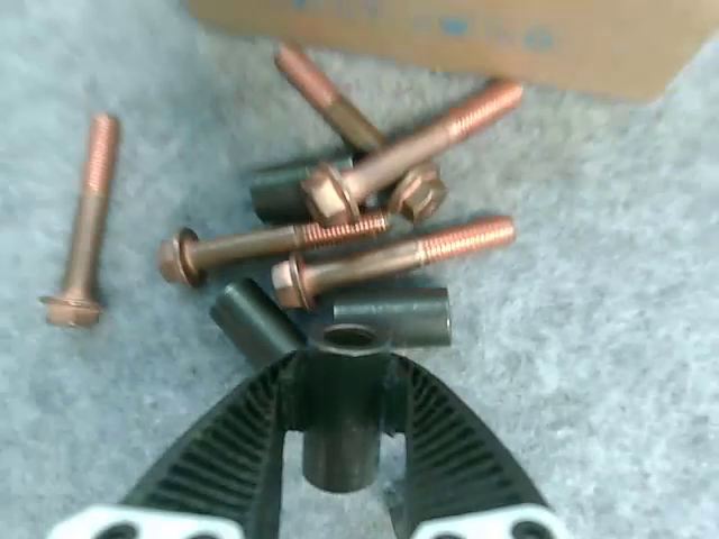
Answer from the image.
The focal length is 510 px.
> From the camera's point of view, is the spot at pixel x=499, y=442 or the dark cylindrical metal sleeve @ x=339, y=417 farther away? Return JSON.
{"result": "dark cylindrical metal sleeve @ x=339, y=417"}
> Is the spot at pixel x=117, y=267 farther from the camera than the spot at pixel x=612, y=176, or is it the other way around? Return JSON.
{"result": "spot at pixel x=117, y=267"}
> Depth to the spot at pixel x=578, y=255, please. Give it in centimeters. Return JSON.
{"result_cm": 15.4}
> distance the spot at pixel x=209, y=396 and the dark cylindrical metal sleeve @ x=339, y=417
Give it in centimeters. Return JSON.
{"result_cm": 7.1}
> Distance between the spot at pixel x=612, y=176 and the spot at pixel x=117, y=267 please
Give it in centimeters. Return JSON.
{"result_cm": 16.7}
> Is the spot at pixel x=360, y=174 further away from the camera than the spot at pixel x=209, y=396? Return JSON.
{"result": false}
